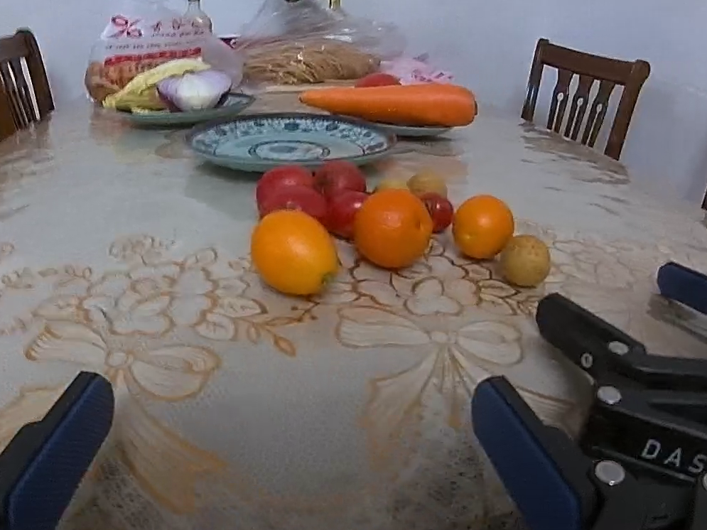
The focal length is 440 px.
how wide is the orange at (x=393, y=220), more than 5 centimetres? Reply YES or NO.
NO
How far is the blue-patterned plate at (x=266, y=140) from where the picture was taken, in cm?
38.9 centimetres
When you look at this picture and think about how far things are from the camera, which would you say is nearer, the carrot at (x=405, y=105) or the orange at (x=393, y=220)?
the orange
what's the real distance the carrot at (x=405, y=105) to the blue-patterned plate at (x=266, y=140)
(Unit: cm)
14.7 centimetres
